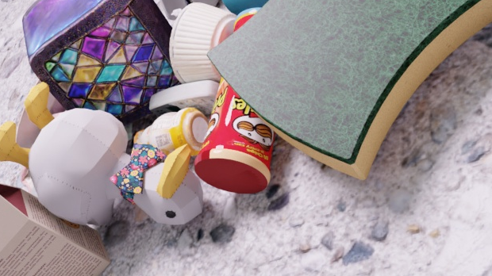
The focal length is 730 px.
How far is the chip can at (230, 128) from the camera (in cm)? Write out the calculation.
Edge pixels: (233, 88), (204, 181)
True span across the view ≈ 11.6 cm
Span in the image = √((233 − 204)² + (181 − 88)²) = 97 px
Distance = focal length × true span / span in the image = 730 × 11.6 / 97 = 87.3 cm
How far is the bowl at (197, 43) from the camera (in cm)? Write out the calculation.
Edge pixels: (199, 2), (199, 80)
True span across the view ≈ 10.4 cm
Span in the image = 80 − 2 = 78 px
Distance = focal length × true span / span in the image = 730 × 10.4 / 78 = 97.3 cm
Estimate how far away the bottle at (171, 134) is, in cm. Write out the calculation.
Edge pixels: (135, 134), (205, 135)
True span across the view ≈ 9.2 cm
Span in the image = √((205 − 135)² + (135 − 134)²) = 70 px
Distance = focal length × true span / span in the image = 730 × 9.2 / 70 = 95.9 cm
